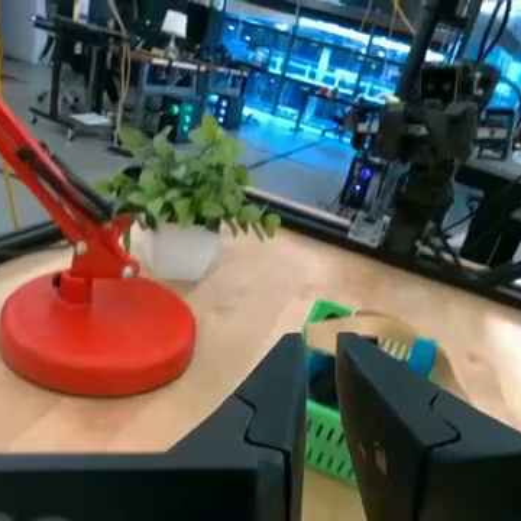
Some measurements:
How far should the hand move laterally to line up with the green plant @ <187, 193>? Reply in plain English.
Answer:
Lining my fingers up with the green plant @ <187, 193> takes a sideways move of 9 centimetres left.
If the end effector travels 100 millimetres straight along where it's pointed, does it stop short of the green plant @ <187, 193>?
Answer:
Yes.
